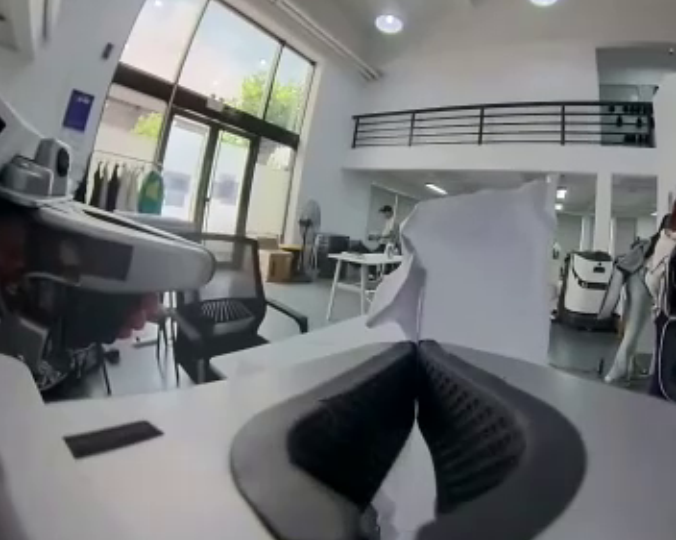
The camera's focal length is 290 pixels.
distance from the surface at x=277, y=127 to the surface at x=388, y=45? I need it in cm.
About 406.7 cm, straight-line.
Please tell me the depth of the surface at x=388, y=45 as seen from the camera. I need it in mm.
Roughly 6494 mm from the viewpoint.
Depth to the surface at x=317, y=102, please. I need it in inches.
About 249.4 in from the camera.
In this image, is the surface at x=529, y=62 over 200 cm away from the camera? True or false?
True
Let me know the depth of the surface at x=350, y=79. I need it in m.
Depth: 6.849 m.
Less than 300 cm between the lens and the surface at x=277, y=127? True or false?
False
